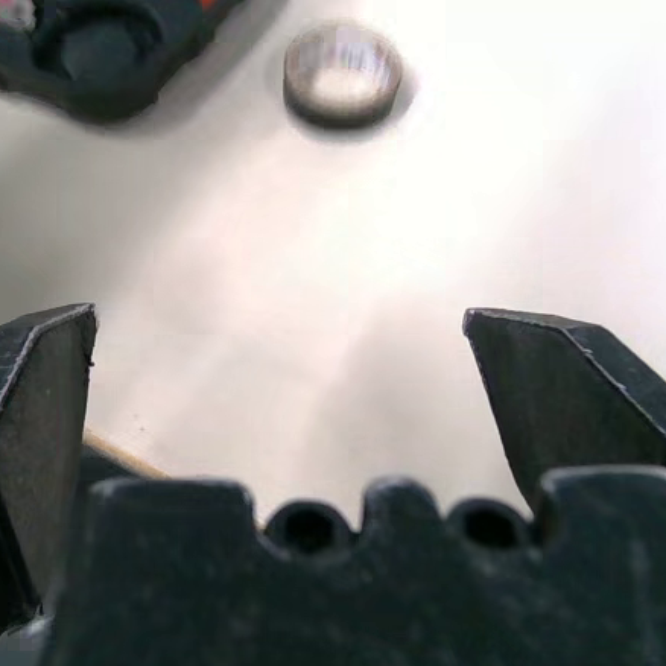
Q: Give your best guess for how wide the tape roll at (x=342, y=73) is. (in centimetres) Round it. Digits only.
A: 5
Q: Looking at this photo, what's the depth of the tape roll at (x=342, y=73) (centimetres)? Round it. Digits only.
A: 26
